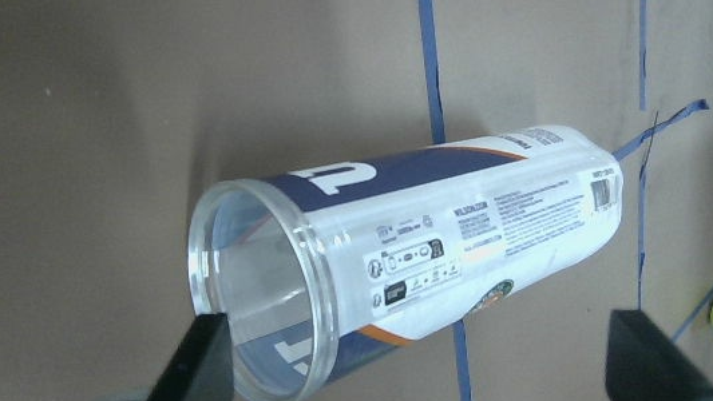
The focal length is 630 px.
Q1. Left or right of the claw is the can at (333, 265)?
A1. left

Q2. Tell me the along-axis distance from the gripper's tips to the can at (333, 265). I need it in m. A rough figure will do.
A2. 0.03 meters

